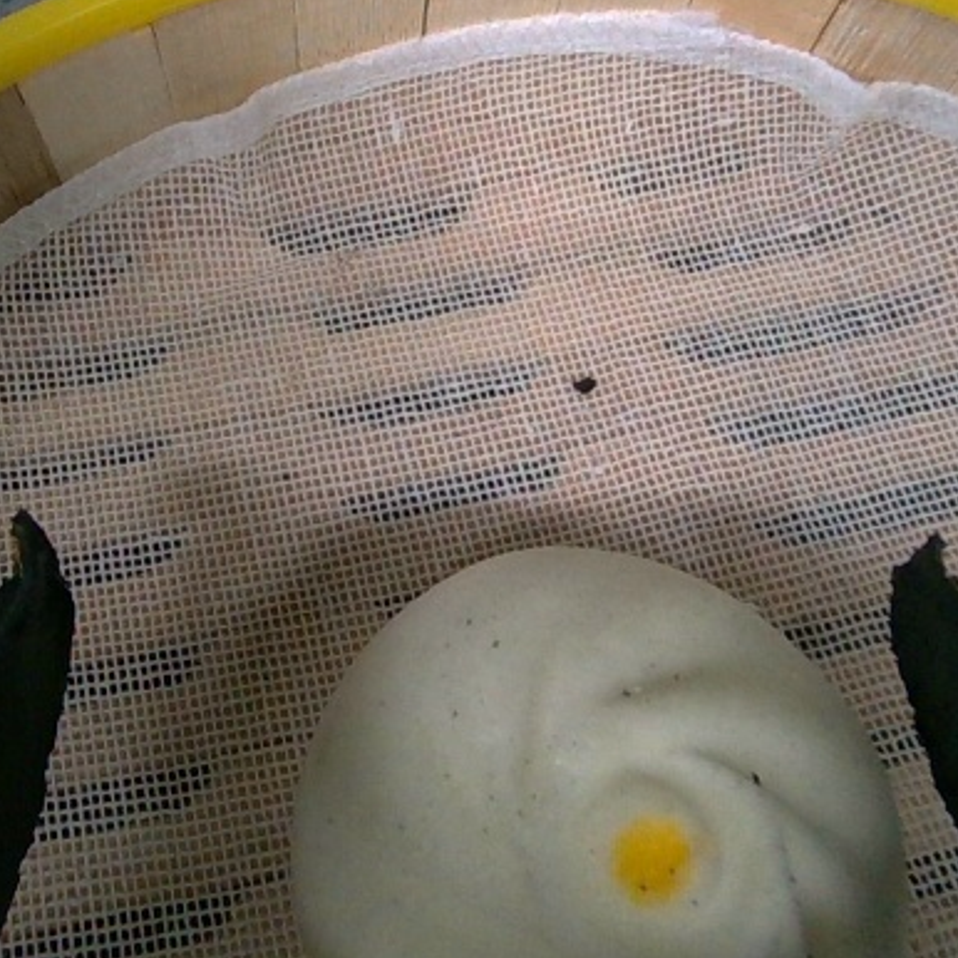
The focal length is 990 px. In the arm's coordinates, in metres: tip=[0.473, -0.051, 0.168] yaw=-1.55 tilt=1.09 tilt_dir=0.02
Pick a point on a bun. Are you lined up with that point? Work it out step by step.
Bun: pixel (594, 768)
Where the gripper would land if lowered straight down: (467, 595)
Offset right in the image ≈ 0.009 m
Offset up in the image ≈ -0.020 m
Image right, in the arm's axes = (cos(yaw), sin(yaw)) = (cos(-1.55), sin(-1.55)) = (0.021, -1.000)
Image up, in the arm's axes = (-sin(yaw), cos(yaw)) = (1.000, 0.021)
Move = offset right × image right + offset up × image up = 0.009 × (0.021, -1.000) + (-0.020) × (1.000, 0.021) = (-0.020, -0.009) m
Goal = tip + move = (0.473, -0.051) + (-0.020, -0.009) = (0.453, -0.060) m
Length of the move = √((-0.020)² + (-0.009)²) = 0.022 m
Lined up (within 0.02 m)? 0.022 ≥ 0.02, so no
